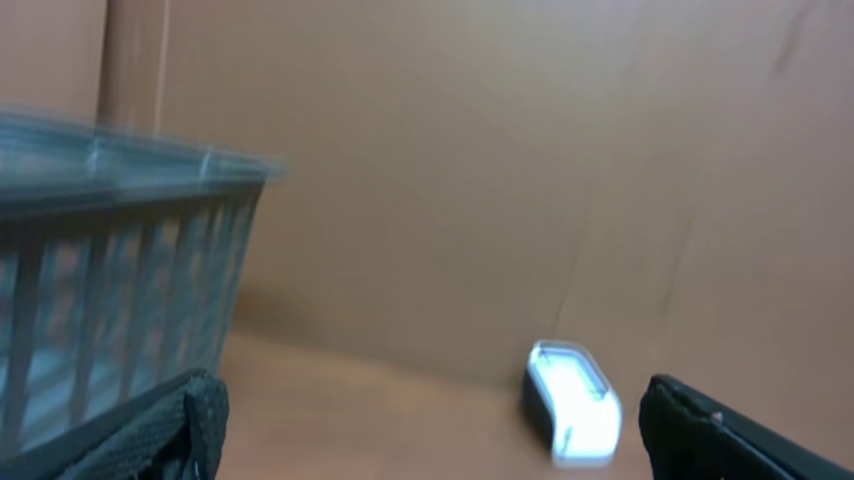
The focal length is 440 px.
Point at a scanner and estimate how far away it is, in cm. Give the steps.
Location: (574, 399)
Edge pixels: (522, 404), (619, 404)
Size in the image = 619 - 522 = 97 px
Real size: about 12.2 cm
Depth = focal length * real size / size in the image = 440 * 12.2 / 97 = 55.3 cm
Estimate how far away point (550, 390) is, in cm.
52.3
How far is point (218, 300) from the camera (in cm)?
36.0
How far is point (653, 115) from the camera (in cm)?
58.1
